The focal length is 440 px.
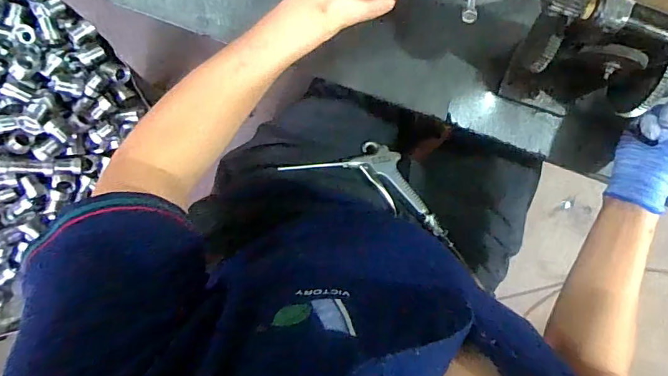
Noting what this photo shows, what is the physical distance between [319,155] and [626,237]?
1.266 feet

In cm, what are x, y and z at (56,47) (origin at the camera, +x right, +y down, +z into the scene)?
(-28.0, -14.3, 48.3)

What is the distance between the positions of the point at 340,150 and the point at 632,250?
0.374 metres

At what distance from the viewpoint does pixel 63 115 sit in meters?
0.472

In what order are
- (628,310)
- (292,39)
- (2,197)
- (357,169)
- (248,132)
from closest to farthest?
(292,39) < (628,310) < (2,197) < (357,169) < (248,132)

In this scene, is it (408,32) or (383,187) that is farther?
(383,187)

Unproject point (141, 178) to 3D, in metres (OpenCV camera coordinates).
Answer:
(-0.137, -0.007, 0.338)

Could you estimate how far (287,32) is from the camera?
0.383 meters

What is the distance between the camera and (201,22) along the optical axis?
45.7 cm

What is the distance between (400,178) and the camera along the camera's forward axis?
60.9 centimetres

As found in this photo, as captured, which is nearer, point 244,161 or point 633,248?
point 633,248

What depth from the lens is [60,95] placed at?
470mm

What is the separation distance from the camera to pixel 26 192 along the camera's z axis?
480 mm

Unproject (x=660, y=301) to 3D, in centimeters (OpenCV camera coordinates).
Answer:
(91.4, 31.9, 116.1)

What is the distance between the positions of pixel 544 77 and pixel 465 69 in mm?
85

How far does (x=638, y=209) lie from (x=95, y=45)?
58.3cm

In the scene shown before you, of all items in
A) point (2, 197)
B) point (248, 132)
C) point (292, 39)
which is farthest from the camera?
point (248, 132)

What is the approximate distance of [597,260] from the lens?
43.9 cm

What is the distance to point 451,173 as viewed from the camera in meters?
0.607

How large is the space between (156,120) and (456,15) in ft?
1.016

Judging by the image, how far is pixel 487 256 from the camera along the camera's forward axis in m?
0.591

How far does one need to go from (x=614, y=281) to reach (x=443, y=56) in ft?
0.959

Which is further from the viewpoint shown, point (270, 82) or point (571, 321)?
point (571, 321)
